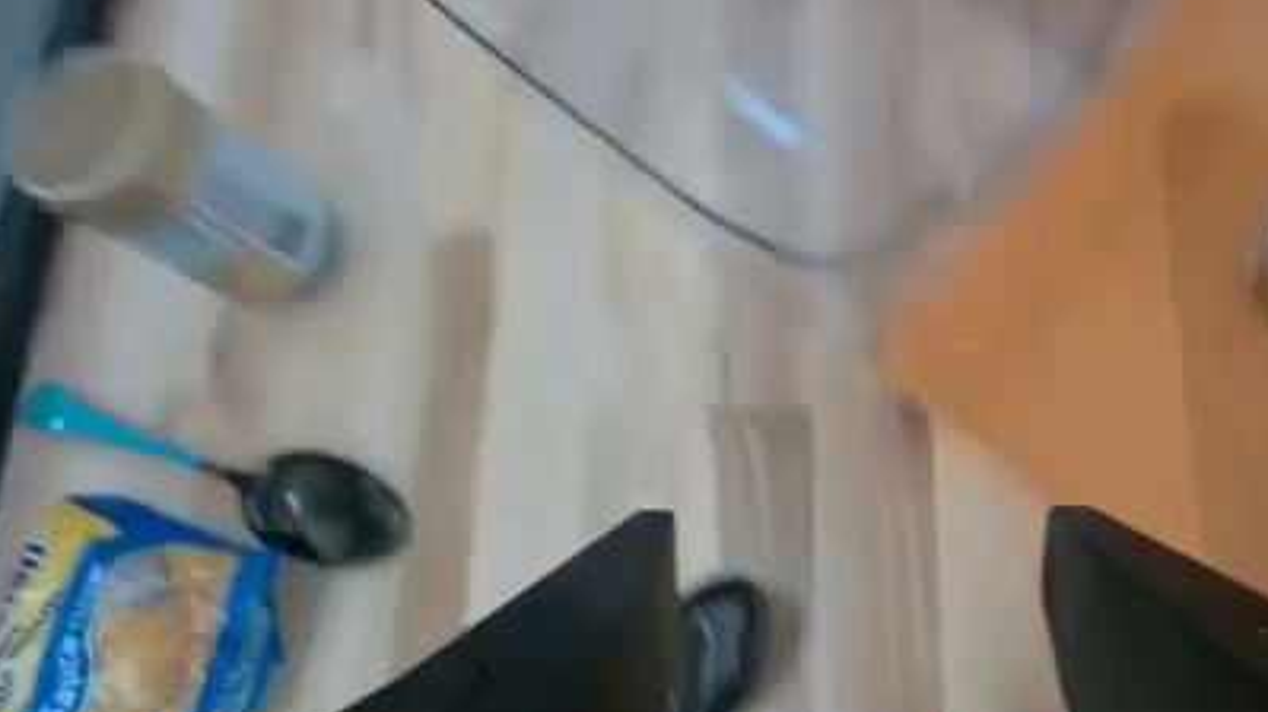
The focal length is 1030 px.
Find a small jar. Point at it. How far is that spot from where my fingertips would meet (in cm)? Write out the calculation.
Where the fingertips would meet: at (877, 556), depth: about 11.0 cm
Small jar: at (128, 160), depth: about 34.1 cm
Ahead = object depth - fingertip depth = 34.1 - 11.0 = 23.1 cm
Right of the fingertips: about -22.8 cm
Down from the fingertips: about -9.1 cm
Total distance = sqrt(ahead^2 + right^2 + down^2) = sqrt(23.1^2 + (-22.8)^2 + (-9.1)^2) = 33.7 cm
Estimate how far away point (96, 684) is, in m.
0.361
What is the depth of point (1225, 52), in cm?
39.0
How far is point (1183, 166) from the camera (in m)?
0.380
